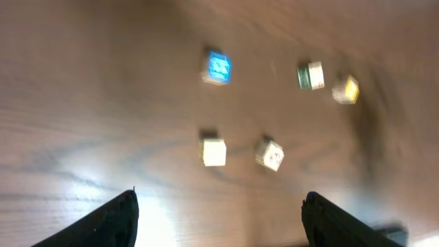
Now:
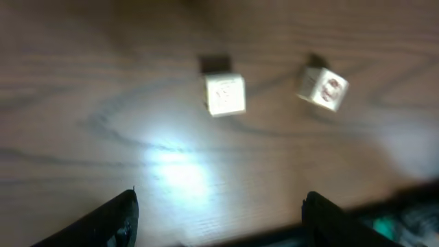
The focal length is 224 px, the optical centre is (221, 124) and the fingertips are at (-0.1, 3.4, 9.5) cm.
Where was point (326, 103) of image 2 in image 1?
[271, 165]
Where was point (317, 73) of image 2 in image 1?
[267, 144]
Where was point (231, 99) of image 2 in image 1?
[218, 156]
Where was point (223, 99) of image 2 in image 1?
[214, 155]
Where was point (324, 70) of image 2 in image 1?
[271, 142]
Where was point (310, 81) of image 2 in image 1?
[262, 150]
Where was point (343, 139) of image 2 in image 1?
[282, 192]
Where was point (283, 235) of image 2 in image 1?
out of view
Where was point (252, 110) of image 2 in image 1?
[227, 165]
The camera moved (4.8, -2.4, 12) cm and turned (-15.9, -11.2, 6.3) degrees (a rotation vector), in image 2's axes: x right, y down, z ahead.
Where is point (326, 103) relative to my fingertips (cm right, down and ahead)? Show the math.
In image 1: (271, 165)
Lens distortion: small
With the camera's turn undone = (271, 165) rotated by (15.9, 11.2, -6.3) degrees = (320, 94)
Disparity in y = 94 − 103 = -9 px, too small to triangulate
Depth by eye ≈ 21.2 cm
Right of the camera = (x − centre x) × depth / focal length = (326 − 221) × 21.2 / 224 = 9.9 cm
Down from the camera = (y − centre y) × depth / focal length = (103 − 124) × 21.2 / 224 = -2.0 cm
Offset = (right, down, depth) − fingertips = (9.9, -2.0, 21.2) − (-0.1, 3.4, 9.5) = (10.0, -5.4, 11.7) cm
Between the fingers? no
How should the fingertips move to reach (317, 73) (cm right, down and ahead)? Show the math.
In image 1: (267, 144)
Lens distortion: small
With the camera's turn undone = (267, 144) rotated by (15.9, 11.2, -6.3) degrees = (315, 72)
Disparity in x = 315 − 317 = -2 px, too small to triangulate
Depth by eye ≈ 20.8 cm
Right of the camera = (x − centre x) × depth / focal length = (317 − 221) × 20.8 / 224 = 8.9 cm
Down from the camera = (y − centre y) × depth / focal length = (73 − 124) × 20.8 / 224 = -4.7 cm
Offset = (right, down, depth) − fingertips = (8.9, -4.7, 20.8) − (-0.1, 3.4, 9.5) = (9.0, -8.1, 11.3) cm
Between the fingers? no
